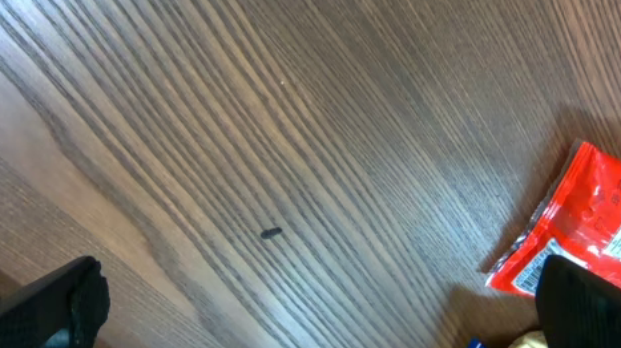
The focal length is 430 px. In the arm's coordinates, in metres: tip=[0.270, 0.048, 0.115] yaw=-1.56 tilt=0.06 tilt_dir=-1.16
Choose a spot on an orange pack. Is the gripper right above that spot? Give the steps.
Orange pack: at (616, 219)
Where the gripper would land: (307, 85)
Gap right in the image ≈ 0.171 m
Gap up in the image ≈ -0.075 m
Image right, in the arm's axes = (cos(yaw), sin(yaw)) = (cos(-1.56), sin(-1.56)) = (0.011, -1.000)
Image up, in the arm's axes = (-sin(yaw), cos(yaw)) = (1.000, 0.011)
Move = gap right * image right + gap up * image up = 0.171 * (0.011, -1.000) + (-0.075) * (1.000, 0.011) = (-0.073, -0.172) m
New position = tip + move = (0.270, 0.048) + (-0.073, -0.172) = (0.197, -0.124) m
Distance to move = sqrt((-0.073)^2 + (-0.172)^2) = 0.187 m
Lined up (within 0.02 m)? 0.187 >= 0.02, so no
